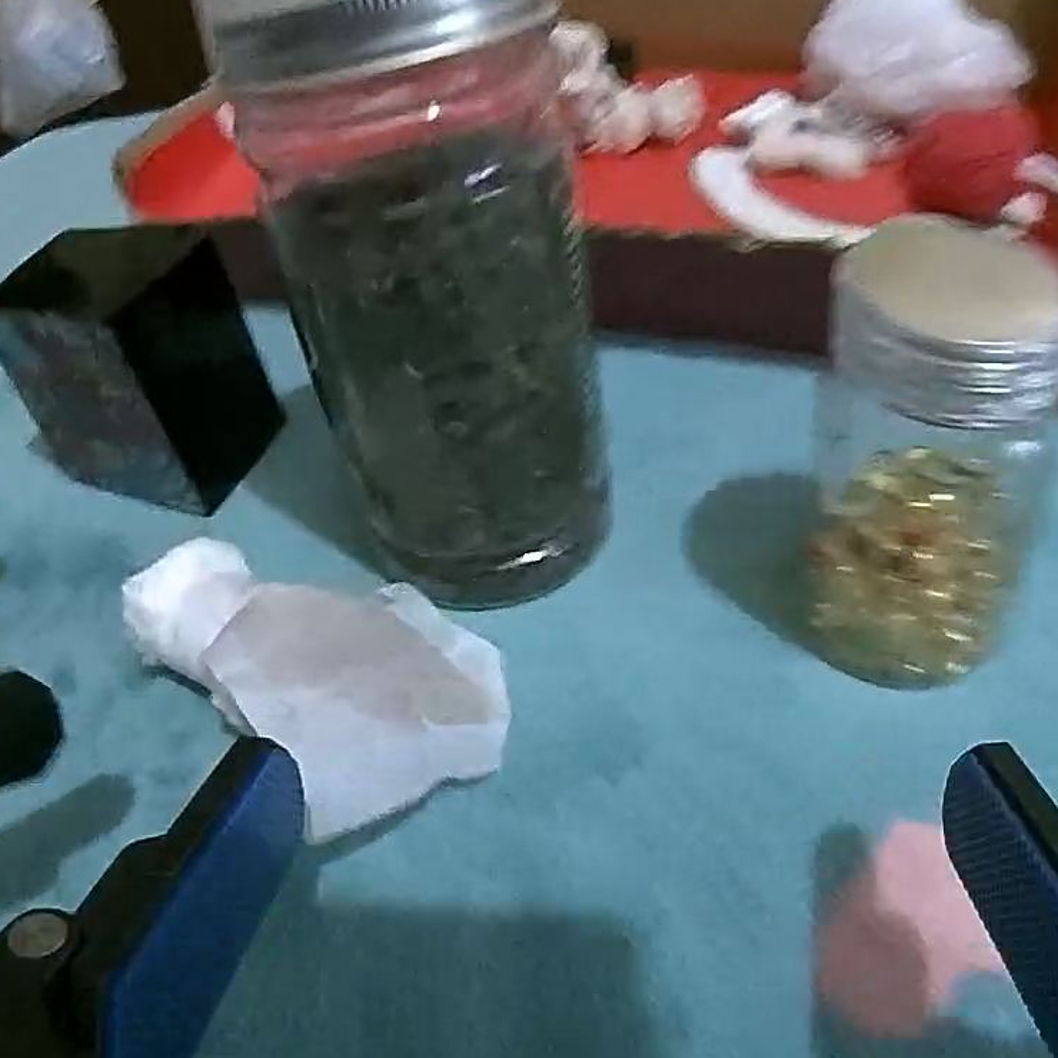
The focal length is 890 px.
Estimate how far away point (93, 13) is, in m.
1.035
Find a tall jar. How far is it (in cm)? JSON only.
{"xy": [398, 110], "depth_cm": 11.4}
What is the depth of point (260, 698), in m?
0.139
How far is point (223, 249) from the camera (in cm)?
27.2
